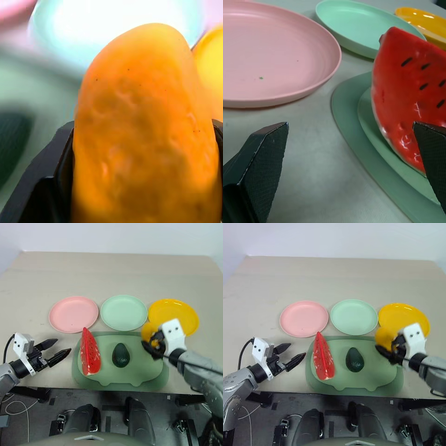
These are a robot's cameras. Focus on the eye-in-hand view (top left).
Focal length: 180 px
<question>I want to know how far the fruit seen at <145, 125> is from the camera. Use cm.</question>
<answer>It's about 5.8 centimetres away.</answer>
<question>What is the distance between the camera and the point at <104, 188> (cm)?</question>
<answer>5.8 centimetres or so.</answer>
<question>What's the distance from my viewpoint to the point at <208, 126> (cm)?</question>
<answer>I'd say 6.5 centimetres.</answer>
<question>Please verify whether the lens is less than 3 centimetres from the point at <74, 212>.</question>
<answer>no</answer>
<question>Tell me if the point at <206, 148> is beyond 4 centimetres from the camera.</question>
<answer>yes</answer>
